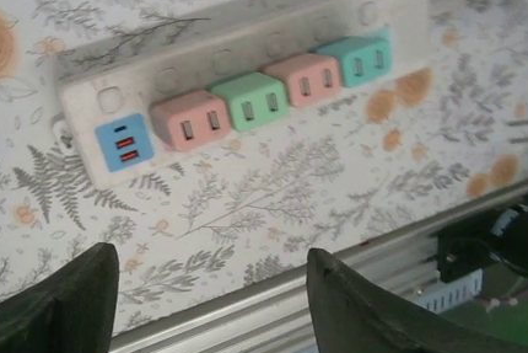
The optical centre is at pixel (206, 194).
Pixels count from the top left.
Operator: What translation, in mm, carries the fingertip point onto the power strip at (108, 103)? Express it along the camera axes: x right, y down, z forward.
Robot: [-66, -79, 170]
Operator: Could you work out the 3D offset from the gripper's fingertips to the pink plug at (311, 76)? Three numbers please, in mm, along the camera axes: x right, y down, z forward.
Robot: [68, -96, 167]
